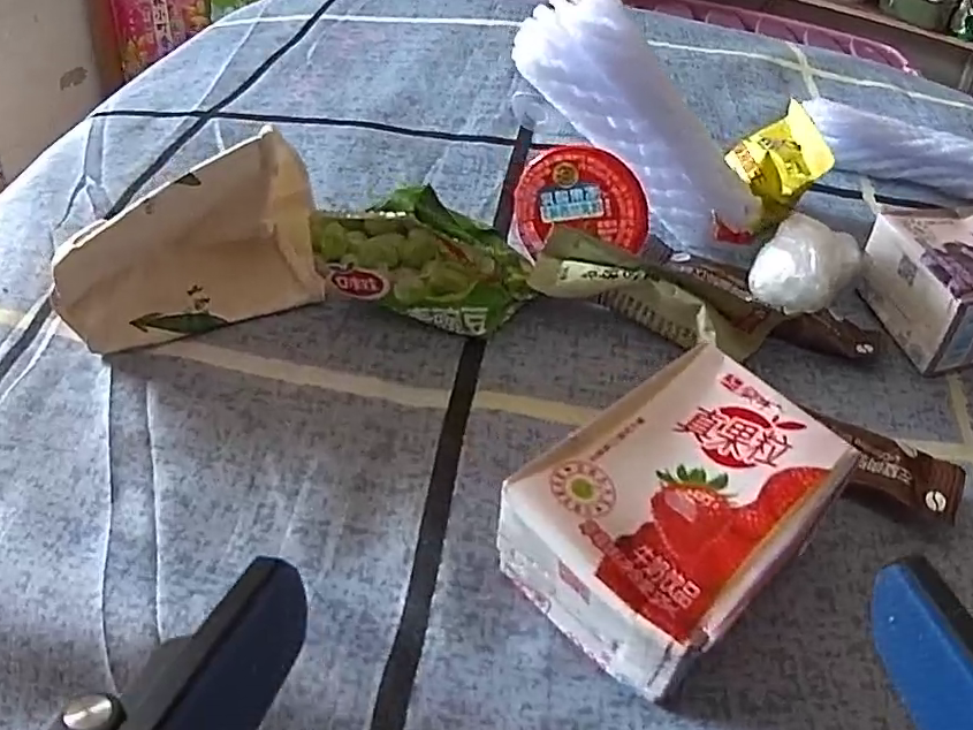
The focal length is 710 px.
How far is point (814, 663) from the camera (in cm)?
15.4
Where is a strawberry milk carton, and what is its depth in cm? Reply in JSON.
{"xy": [669, 518], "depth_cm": 14.5}
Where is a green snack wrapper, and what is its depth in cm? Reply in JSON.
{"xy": [411, 266], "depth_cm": 20.2}
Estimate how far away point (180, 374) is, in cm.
19.1
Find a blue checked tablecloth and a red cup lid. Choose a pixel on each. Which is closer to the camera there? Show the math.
Blue checked tablecloth: pixel (249, 491), depth ≈ 16.9 cm
Red cup lid: pixel (579, 204), depth ≈ 23.0 cm
Compare the depths: 16.9 < 23.0
Answer: blue checked tablecloth
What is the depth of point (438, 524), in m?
0.171
